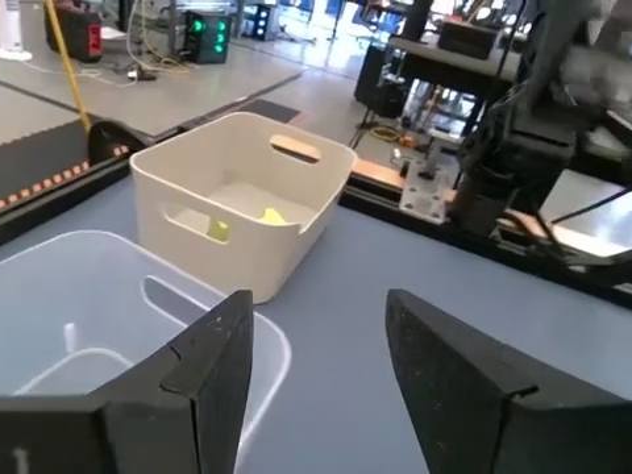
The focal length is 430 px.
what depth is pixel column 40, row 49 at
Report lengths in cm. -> 328.6cm.
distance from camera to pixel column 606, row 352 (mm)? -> 397mm.
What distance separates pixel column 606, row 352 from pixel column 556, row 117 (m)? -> 0.211m.
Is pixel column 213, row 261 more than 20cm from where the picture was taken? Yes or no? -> Yes.
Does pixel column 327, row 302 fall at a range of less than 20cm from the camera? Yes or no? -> No.
